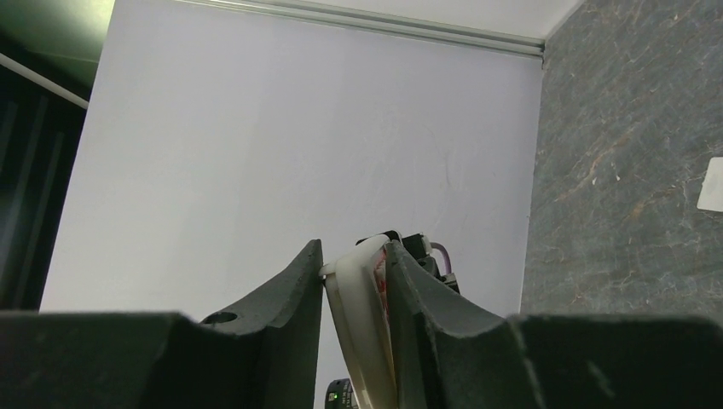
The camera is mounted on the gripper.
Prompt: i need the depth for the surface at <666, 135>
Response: 39.8 centimeters

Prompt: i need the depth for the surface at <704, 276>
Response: 33.2 centimeters

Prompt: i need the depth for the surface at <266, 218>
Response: 75.9 centimeters

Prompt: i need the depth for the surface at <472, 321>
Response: 7.1 centimeters

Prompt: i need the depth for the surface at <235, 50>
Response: 79.7 centimeters

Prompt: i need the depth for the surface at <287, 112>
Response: 78.4 centimeters

